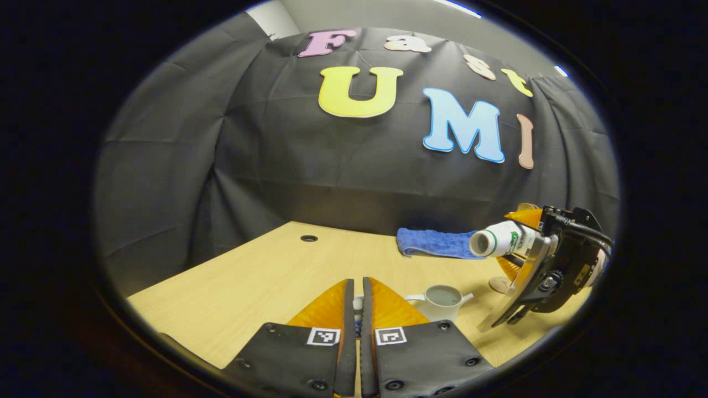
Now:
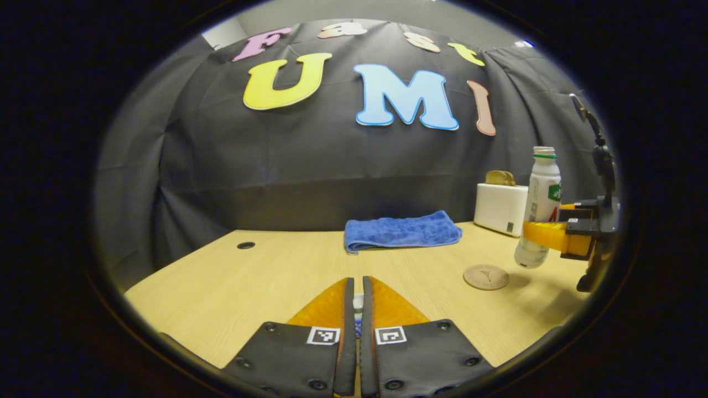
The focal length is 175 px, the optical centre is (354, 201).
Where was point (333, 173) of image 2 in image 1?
[397, 186]
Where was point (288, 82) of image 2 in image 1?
[363, 93]
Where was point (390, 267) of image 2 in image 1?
[437, 272]
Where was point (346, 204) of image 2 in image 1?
[398, 214]
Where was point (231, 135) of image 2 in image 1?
[303, 134]
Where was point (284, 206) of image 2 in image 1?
[347, 208]
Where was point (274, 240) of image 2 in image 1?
[334, 236]
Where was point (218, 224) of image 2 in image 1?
[273, 214]
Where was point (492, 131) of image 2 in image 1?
[530, 165]
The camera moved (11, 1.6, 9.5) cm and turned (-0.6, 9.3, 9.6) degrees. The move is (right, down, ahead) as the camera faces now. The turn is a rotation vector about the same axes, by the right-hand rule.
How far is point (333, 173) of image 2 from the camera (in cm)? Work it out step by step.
In image 1: (397, 186)
Lens distortion: small
Without the rotation = (397, 186) rotated by (0.6, -9.3, -9.6) degrees = (365, 180)
Disparity in x = 365 − 333 = 32 px
Pixels from centre = 365 − 354 = 11 px
Depth = (focal length × move right − pixels from centre × move ahead) / disparity = (175 × 11 − 11 × 9.5) / 32 = (1925 − 104.5) / 32 = 1820.5 / 32 = 56.9 cm
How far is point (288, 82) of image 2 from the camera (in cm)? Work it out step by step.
In image 1: (363, 93)
Lens distortion: too large to triangulate
Depth ≈ 49.7 cm
